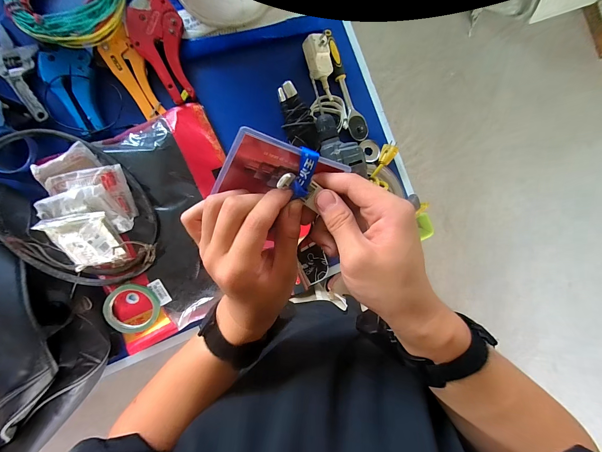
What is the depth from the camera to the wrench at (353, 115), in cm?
59.0
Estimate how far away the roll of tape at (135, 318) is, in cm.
51.4
